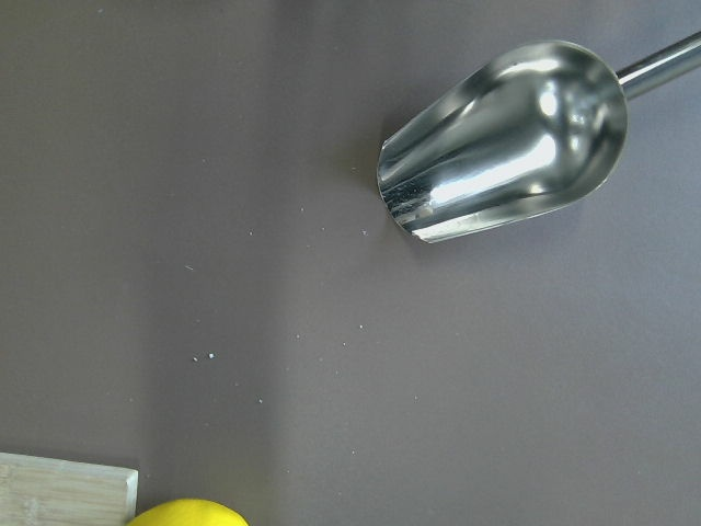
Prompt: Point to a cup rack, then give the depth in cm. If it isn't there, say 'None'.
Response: None

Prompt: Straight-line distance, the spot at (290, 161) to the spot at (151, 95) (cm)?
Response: 9.9cm

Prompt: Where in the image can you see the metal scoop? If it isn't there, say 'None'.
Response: (504, 138)

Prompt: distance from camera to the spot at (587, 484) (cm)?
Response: 35.1cm

